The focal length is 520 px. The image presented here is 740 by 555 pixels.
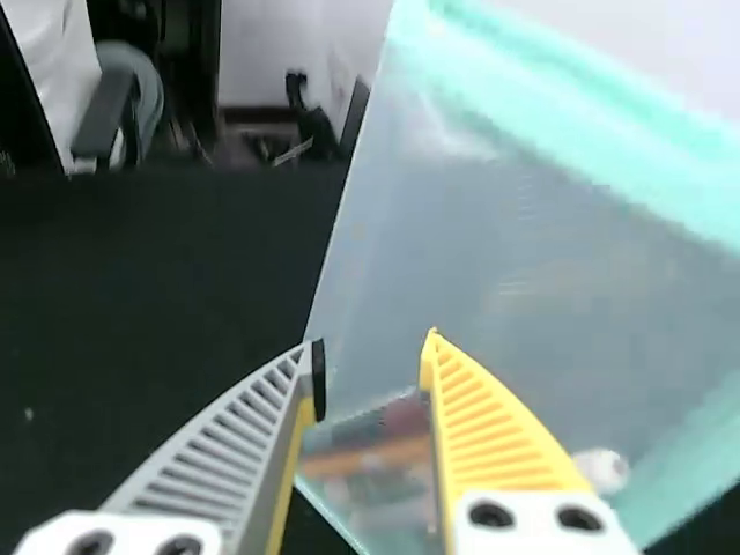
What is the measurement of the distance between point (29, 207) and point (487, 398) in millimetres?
342

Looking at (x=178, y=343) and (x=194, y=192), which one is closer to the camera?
(x=178, y=343)

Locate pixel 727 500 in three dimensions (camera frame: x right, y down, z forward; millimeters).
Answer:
(216, 134, 305)

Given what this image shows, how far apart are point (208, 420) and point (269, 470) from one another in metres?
0.017

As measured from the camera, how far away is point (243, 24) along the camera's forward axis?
118.3 cm

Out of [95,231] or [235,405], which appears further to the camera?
[95,231]

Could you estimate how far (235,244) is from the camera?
362mm

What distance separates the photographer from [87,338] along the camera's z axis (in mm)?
288

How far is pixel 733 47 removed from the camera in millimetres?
540

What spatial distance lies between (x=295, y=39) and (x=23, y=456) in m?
1.183

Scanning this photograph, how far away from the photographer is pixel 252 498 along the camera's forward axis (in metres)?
0.086

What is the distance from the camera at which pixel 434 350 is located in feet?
0.444

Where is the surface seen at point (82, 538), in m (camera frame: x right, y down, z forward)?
(-0.037, 0.036, 0.072)

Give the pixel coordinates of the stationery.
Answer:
(370, 449)

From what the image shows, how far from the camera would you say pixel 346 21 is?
1185mm

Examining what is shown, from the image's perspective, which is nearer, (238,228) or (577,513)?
(577,513)

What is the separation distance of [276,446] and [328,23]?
1.279m

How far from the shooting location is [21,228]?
33.1 cm
